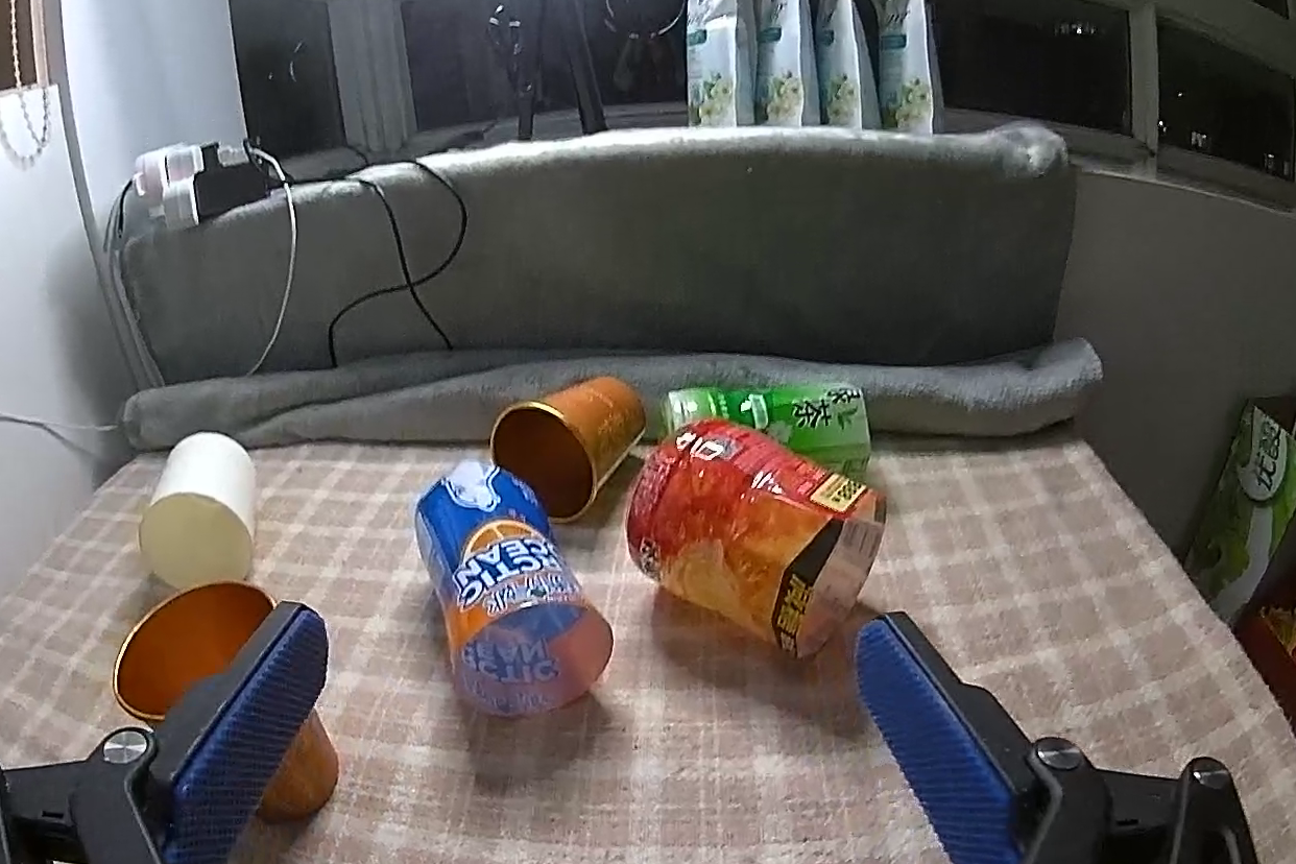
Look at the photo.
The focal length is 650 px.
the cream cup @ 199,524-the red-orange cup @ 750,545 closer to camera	The red-orange cup
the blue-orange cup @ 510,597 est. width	56 millimeters
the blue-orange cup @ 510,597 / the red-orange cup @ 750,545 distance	94 millimeters
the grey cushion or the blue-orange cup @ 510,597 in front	The blue-orange cup
